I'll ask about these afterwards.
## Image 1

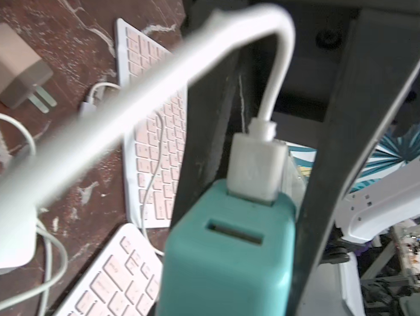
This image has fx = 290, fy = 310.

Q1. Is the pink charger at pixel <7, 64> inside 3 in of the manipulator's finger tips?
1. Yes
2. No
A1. 2

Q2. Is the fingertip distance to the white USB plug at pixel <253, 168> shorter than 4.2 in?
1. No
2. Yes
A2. 2

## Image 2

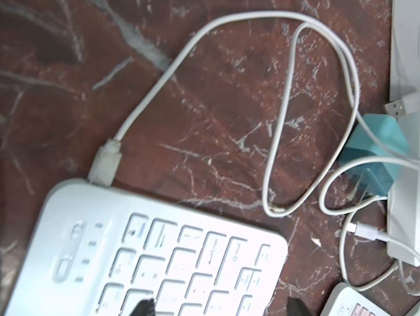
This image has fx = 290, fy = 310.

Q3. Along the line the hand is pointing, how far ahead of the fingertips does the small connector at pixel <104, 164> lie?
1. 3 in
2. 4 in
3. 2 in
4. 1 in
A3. 3

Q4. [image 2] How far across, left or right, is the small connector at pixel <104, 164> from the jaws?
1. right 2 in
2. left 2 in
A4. 2

